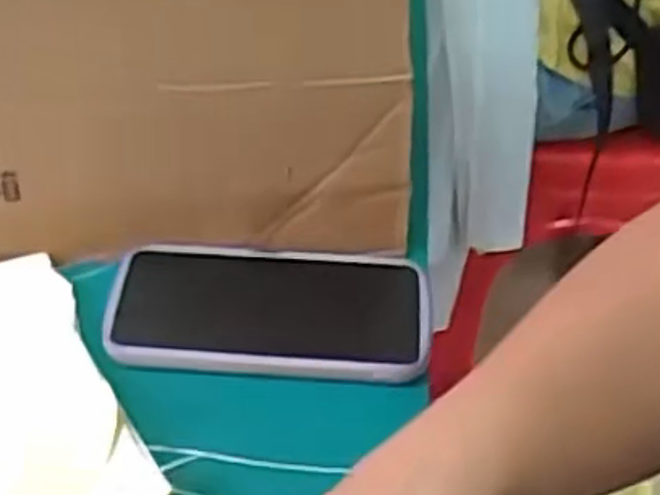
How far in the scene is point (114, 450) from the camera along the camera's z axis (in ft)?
1.475

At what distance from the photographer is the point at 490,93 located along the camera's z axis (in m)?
1.024

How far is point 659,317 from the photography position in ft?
1.094

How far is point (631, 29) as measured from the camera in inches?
36.11

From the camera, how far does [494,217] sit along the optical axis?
1.089 metres

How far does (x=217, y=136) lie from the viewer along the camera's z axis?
520mm

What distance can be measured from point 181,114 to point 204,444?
0.177 metres

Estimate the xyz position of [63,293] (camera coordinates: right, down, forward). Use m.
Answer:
(-0.150, 0.026, 0.523)

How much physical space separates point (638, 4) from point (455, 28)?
0.169 metres

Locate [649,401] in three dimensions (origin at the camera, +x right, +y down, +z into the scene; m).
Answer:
(0.111, 0.054, 0.334)

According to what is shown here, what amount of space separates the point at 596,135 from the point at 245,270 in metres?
0.571

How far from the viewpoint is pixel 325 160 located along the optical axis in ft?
1.752

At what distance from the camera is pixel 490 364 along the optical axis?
0.332m

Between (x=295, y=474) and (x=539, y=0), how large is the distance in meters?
0.638

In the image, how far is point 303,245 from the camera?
1.783ft

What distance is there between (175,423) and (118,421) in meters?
0.028

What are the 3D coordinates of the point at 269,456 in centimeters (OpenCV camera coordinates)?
(-3.0, 10.1, 44.9)

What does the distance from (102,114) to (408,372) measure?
0.212m
